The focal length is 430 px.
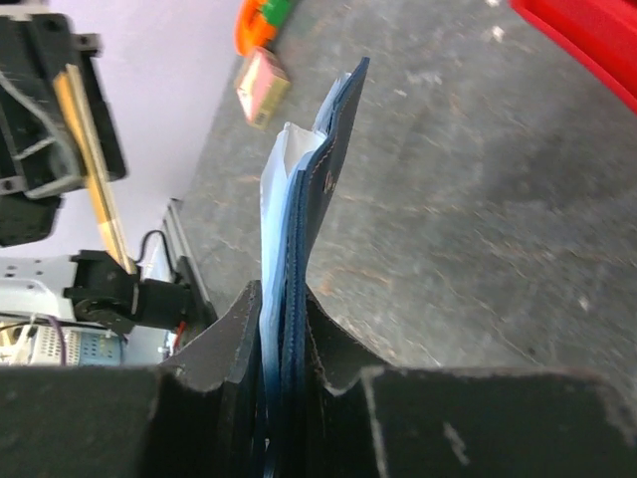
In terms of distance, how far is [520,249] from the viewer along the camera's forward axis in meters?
0.211

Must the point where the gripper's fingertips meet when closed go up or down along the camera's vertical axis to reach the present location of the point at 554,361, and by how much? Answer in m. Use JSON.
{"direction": "down", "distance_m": 0.034}

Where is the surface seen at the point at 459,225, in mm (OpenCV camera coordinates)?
(76, -7, 242)

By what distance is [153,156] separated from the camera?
0.761m

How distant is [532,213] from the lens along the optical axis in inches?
8.24

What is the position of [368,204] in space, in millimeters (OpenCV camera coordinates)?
(35, -24, 311)

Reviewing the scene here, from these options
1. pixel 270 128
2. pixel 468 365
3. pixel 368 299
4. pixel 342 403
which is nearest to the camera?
pixel 342 403

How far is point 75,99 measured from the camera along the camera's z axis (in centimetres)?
21.2

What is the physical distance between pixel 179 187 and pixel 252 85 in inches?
13.97

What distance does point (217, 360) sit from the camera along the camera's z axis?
0.079 meters

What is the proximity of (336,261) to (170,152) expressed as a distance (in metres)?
0.556

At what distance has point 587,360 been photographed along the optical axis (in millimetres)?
177

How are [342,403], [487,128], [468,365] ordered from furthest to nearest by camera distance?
[487,128]
[468,365]
[342,403]

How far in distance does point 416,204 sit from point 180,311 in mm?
375

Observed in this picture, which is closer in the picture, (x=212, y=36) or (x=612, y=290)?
(x=612, y=290)

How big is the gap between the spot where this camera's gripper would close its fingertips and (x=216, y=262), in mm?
403

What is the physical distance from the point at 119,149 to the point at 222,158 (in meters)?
0.348

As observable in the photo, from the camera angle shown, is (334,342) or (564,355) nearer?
(334,342)

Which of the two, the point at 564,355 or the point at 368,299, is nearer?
the point at 564,355

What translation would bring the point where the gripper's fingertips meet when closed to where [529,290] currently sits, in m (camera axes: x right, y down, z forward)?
(0.109, 0.006, 0.054)

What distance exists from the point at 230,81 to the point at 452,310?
0.562 m

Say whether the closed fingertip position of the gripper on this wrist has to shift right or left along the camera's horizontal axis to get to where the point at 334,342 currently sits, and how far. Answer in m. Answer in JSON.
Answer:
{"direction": "right", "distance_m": 0.018}

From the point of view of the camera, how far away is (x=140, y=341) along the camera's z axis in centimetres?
75.4

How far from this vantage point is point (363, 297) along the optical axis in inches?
11.55

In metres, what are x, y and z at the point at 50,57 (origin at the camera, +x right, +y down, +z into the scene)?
(-0.150, -0.102, 0.227)

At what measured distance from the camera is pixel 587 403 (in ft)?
0.112

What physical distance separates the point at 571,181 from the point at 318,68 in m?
0.296
